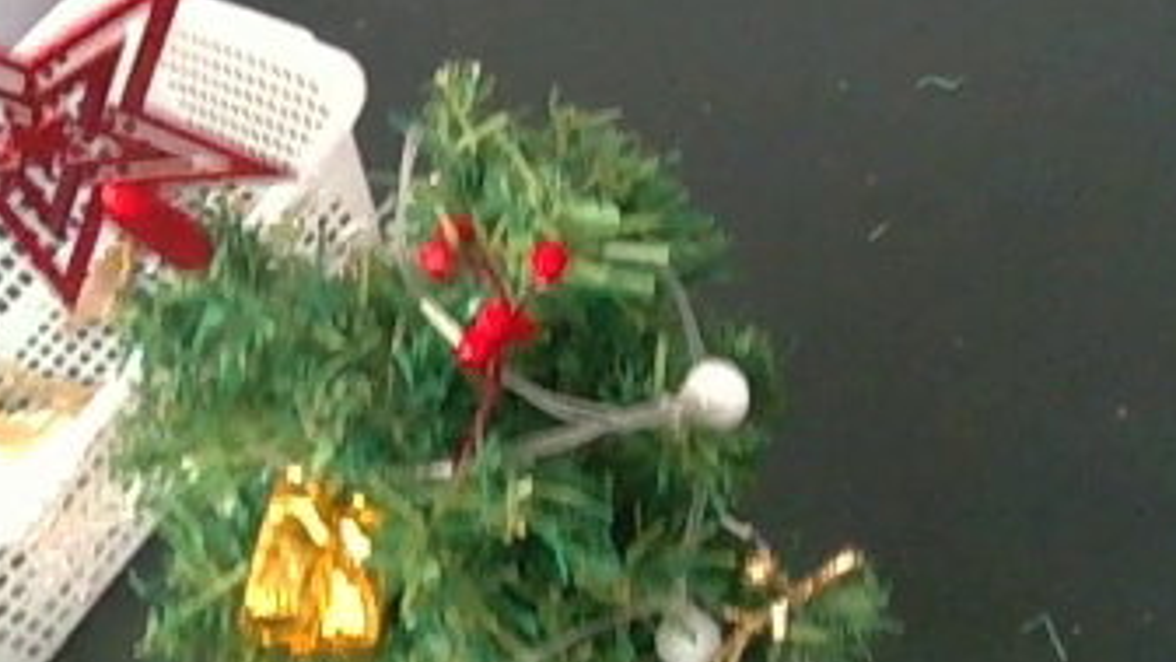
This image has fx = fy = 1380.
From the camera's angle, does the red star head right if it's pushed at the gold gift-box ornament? Yes
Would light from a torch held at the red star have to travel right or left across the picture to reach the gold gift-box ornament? Right
